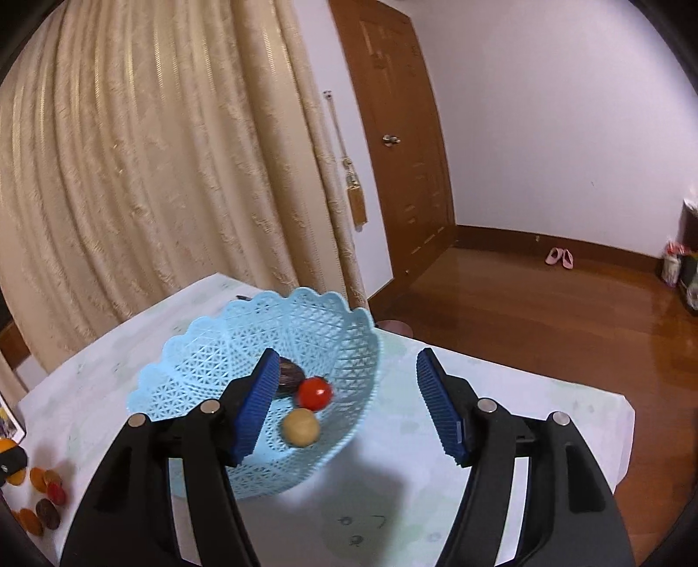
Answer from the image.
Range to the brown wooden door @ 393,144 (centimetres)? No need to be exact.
The brown wooden door @ 393,144 sits about 144 cm away.
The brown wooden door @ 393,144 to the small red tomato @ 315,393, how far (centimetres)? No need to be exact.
The distance is about 159 cm.
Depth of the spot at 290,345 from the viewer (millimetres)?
It's about 258 mm away.
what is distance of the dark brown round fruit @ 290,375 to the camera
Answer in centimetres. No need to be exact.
About 20 cm from the camera.
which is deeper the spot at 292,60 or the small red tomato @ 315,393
Probably the spot at 292,60.
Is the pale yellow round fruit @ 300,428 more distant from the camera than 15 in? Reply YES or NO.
NO
